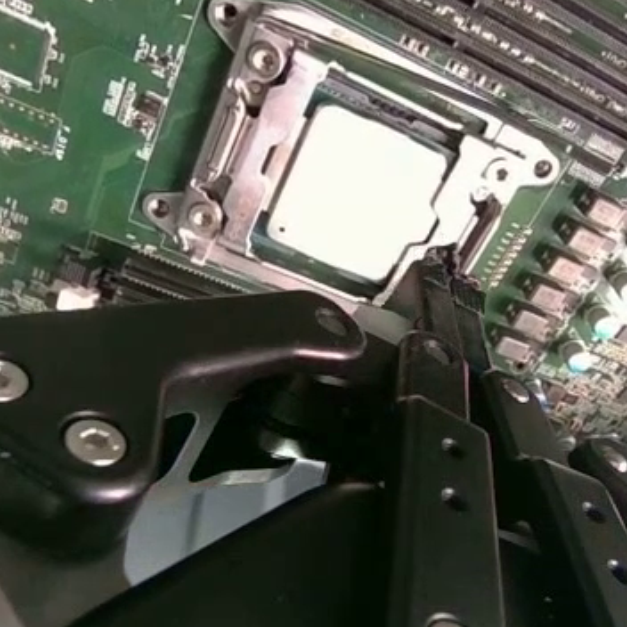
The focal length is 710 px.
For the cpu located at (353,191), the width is 42 millimeters.
